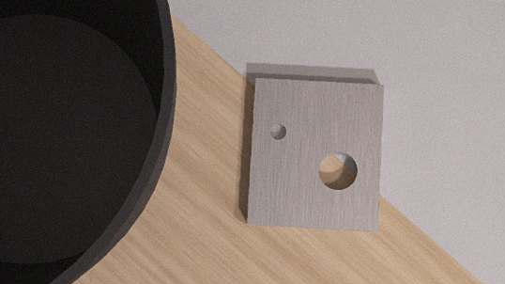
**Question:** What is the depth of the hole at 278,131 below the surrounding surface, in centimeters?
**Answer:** About 0.5 centimeters.

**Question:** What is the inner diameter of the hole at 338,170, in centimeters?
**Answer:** About 2.2 centimeters.

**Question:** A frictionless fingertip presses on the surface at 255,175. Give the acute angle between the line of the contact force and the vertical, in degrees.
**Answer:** About 0°.

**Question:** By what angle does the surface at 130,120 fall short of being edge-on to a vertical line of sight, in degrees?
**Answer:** About 90°.

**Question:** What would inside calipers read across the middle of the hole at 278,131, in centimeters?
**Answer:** About 0.9 centimeters.

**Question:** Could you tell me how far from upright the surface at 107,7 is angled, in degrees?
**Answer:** About 12°.

